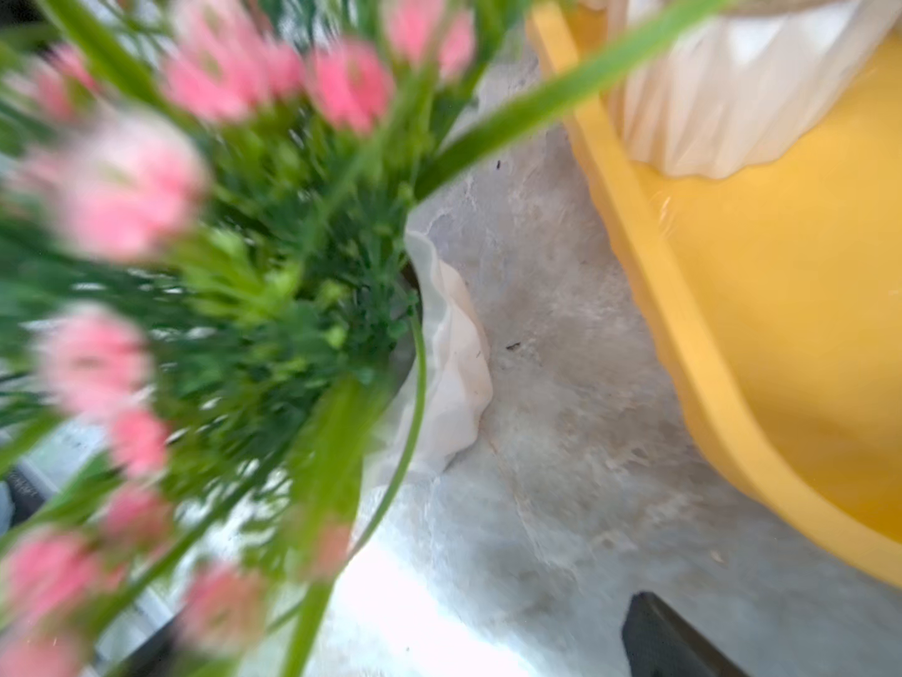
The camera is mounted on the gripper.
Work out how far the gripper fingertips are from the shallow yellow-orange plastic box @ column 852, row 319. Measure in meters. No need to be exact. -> roughly 0.18 meters
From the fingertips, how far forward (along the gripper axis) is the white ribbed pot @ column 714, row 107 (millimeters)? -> 118 millimeters from the fingertips.
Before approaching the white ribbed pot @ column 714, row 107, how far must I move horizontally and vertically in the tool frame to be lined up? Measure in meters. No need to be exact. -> Shift 0.10 meters to the right and 0.10 meters up.
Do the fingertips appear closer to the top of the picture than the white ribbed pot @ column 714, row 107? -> No.
